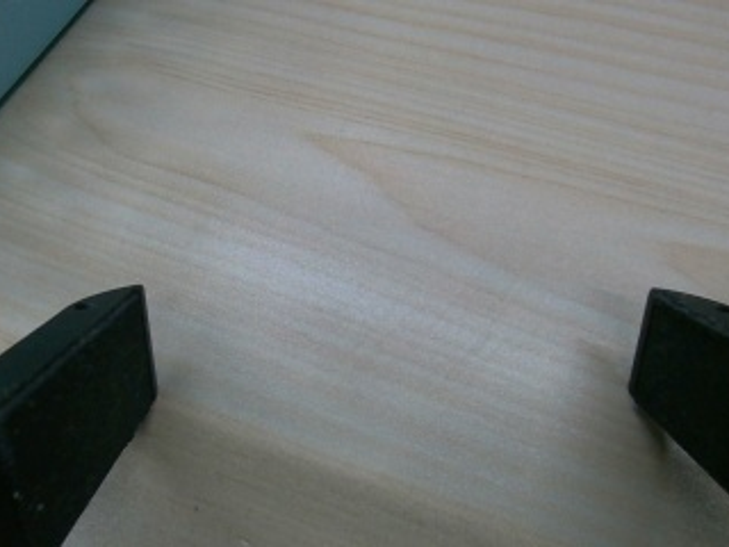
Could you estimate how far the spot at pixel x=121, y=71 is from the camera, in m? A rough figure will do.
0.14

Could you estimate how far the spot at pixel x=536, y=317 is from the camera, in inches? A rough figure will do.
4

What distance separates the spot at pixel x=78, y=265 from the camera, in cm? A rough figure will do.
11

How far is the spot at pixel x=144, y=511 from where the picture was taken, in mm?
89

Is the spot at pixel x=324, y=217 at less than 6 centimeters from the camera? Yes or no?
no

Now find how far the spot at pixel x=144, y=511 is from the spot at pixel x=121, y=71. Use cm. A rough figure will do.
12

